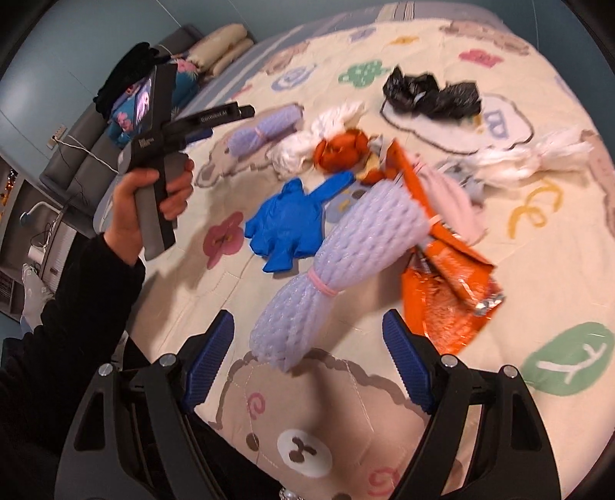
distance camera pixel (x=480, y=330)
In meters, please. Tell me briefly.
The z-distance from the camera to pixel (x=480, y=330) is 0.120 m.

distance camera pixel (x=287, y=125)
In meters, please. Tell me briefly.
The z-distance from the camera to pixel (x=287, y=125) is 0.324 m.

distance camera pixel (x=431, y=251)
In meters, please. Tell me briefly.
The z-distance from the camera to pixel (x=431, y=251) is 0.127 m.

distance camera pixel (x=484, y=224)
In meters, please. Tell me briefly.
The z-distance from the camera to pixel (x=484, y=224) is 0.151 m.

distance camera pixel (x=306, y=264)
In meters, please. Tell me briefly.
The z-distance from the camera to pixel (x=306, y=264) is 0.215 m.

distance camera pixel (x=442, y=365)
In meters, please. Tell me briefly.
The z-distance from the camera to pixel (x=442, y=365) is 0.070 m.

